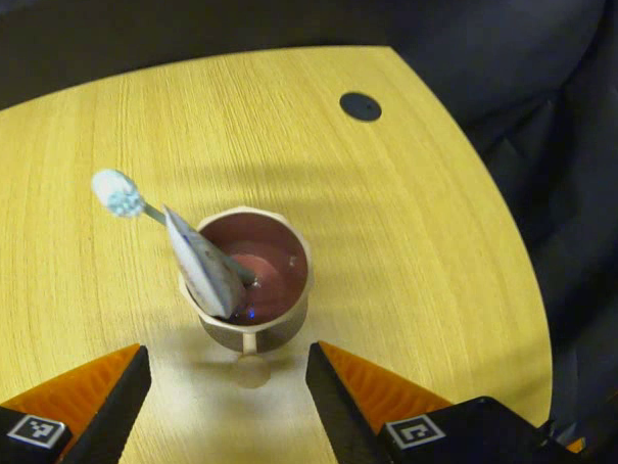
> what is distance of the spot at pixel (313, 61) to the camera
39.6 cm.
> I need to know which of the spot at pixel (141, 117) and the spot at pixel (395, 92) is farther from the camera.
The spot at pixel (395, 92).
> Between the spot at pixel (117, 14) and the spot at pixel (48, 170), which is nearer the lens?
The spot at pixel (117, 14).
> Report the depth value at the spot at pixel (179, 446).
22.2 cm.
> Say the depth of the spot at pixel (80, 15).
22.1 cm.
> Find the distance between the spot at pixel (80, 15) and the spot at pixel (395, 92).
42.1 cm.
